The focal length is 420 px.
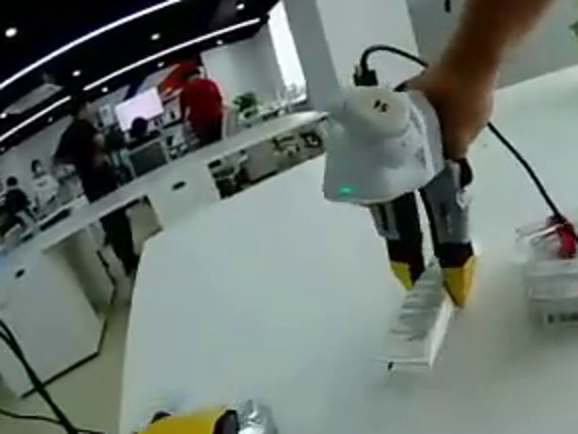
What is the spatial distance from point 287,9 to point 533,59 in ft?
6.34

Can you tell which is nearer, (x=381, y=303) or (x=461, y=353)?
(x=461, y=353)

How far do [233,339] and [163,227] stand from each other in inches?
78.28

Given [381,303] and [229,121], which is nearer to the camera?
[381,303]

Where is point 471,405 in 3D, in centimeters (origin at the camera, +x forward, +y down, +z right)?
(24.1, 12.7, 11.2)

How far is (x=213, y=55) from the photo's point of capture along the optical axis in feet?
18.19

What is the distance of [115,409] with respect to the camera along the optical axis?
1827 millimetres

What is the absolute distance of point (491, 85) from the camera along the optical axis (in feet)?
0.90

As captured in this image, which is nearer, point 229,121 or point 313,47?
point 313,47

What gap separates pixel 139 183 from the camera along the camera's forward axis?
294.3 cm

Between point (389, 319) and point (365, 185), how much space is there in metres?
0.17

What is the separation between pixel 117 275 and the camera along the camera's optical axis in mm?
3638

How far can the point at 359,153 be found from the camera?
0.25m

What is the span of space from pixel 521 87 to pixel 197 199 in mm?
1774

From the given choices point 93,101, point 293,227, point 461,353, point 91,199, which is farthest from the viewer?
point 93,101

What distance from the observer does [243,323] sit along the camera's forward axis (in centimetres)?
48.4

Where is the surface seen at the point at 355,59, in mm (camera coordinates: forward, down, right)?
(2761, -1086, 405)

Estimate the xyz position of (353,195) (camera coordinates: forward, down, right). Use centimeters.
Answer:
(27.1, -1.4, 4.1)

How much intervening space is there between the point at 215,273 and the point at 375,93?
1.618 feet

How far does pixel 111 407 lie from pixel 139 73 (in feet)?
16.39

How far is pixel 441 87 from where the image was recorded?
0.28 m

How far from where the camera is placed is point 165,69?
18.726 ft

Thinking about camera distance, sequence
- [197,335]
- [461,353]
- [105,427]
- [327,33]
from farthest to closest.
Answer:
[327,33]
[105,427]
[197,335]
[461,353]
